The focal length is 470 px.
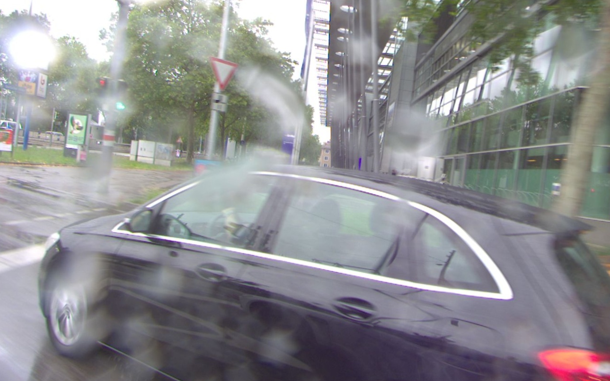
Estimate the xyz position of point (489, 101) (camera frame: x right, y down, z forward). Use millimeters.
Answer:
(10292, -4799, 24952)

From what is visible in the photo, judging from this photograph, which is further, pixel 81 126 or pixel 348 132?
pixel 348 132

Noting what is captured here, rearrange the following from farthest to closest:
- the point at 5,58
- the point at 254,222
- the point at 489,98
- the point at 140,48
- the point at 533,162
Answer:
the point at 5,58, the point at 533,162, the point at 140,48, the point at 489,98, the point at 254,222

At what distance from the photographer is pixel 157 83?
118 ft

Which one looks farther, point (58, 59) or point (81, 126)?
point (58, 59)

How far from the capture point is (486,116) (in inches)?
980

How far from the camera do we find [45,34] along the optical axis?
71.6m

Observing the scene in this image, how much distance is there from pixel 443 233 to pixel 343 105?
2621 inches

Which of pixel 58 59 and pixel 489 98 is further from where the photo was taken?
pixel 58 59

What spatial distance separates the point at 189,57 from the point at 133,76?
6454 millimetres

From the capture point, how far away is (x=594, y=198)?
1513cm

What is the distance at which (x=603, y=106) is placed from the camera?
282 inches

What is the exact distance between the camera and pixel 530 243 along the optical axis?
1809 mm

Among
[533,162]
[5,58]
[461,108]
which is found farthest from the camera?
[5,58]

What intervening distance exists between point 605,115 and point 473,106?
21.2 metres

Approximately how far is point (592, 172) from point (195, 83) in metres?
30.5

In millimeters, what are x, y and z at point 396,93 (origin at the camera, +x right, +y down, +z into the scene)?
(10245, -10317, 50793)

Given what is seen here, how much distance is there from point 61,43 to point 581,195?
76859 mm

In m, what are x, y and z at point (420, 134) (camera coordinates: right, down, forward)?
(10.96, -5.13, 43.02)

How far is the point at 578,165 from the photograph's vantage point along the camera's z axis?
7483mm

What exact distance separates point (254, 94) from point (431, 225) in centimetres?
3987

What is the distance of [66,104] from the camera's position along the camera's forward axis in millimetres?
83401

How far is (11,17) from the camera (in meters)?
71.0
